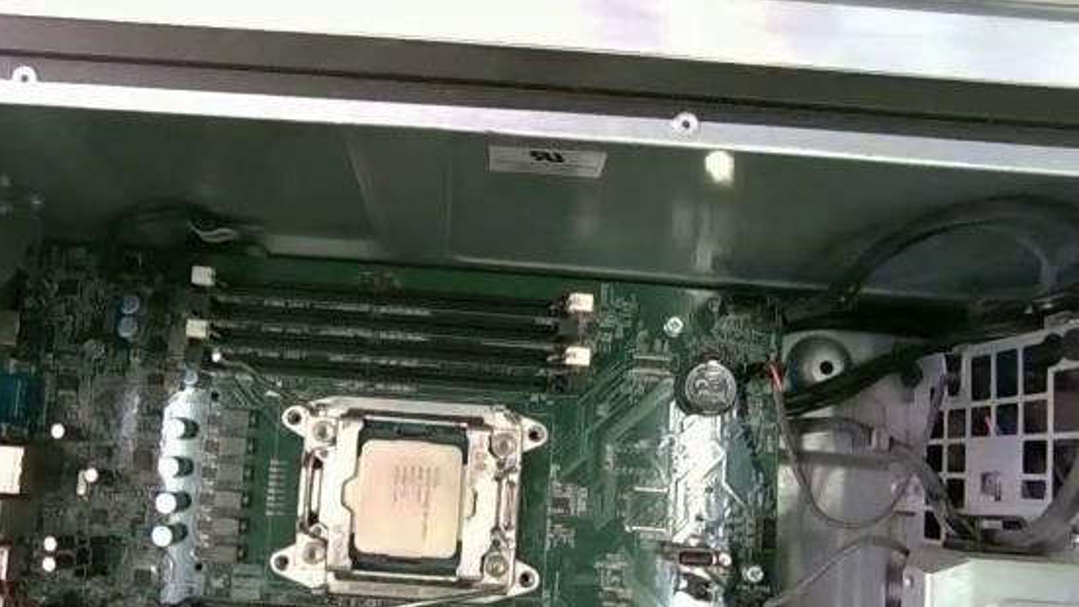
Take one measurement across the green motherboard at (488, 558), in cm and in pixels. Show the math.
True span ~ 28.6 cm
Edge pixels: (30, 552), (770, 563)
Apparent span = sqrt((770 - 30)**2 + (563 - 552)**2) = 740 px
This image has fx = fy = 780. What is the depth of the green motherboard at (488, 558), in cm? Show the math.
Depth = focal length * true span / apparent span = 780 * 28.6 / 740 = 30.1 cm
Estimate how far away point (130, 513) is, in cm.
29.9
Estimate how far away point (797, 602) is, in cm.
31.1
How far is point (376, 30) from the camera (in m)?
0.339
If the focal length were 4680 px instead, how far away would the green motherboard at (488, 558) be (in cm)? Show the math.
Depth = focal length * true span / apparent span = 4680 * 28.6 / 740 = 180.9 cm
